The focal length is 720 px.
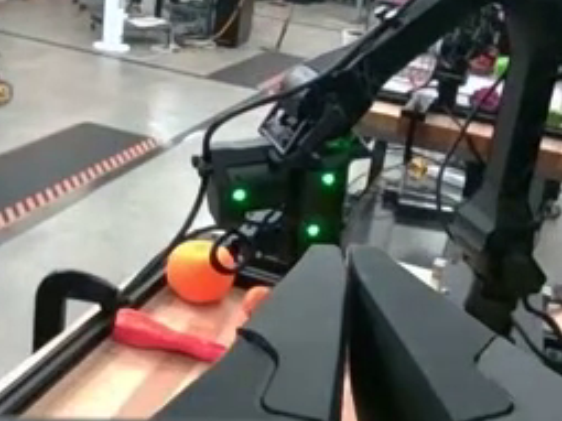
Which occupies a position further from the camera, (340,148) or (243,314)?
(243,314)

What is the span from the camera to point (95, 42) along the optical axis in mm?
5734

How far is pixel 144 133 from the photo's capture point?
3.951m

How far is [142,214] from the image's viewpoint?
3022 mm

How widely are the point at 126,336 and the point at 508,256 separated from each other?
0.403 meters

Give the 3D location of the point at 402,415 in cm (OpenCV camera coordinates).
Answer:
(1.2, 2.1, 7.5)

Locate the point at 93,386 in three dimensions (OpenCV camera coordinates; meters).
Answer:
(-0.172, 0.161, 0.671)

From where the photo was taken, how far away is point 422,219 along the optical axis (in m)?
2.818

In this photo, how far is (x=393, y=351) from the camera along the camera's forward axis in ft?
0.252

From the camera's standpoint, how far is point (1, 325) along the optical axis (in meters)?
2.198

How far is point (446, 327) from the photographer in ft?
0.249

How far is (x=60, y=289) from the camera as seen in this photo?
75.8cm

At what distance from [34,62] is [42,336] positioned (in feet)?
15.123

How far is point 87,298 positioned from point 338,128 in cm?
32.0

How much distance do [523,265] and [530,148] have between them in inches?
5.55

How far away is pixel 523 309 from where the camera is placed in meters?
0.800

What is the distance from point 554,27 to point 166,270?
0.496m

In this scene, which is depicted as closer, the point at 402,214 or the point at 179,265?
the point at 179,265

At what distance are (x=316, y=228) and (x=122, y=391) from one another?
0.764 feet

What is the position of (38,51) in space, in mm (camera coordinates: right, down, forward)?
(-1798, -1183, 5243)

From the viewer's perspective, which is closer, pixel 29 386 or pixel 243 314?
pixel 29 386

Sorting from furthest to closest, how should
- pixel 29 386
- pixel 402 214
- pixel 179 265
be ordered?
pixel 402 214
pixel 179 265
pixel 29 386

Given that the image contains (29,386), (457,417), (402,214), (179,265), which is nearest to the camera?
(457,417)
